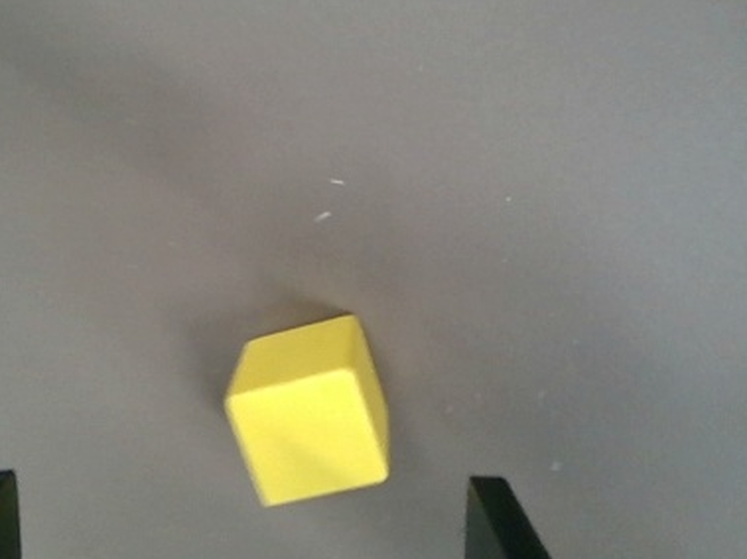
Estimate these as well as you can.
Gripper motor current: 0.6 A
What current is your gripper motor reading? My gripper motor current reads 0.6 A.
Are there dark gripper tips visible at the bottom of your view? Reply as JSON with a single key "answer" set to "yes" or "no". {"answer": "yes"}
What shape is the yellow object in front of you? It is shaped like a cube.
How far apart are the jaw tips and the block seen at (310, 414)? Give it in cm. No need to be exact. Return JSON. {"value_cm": 11}
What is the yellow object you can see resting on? The yellow object is resting on a plain grey surface.
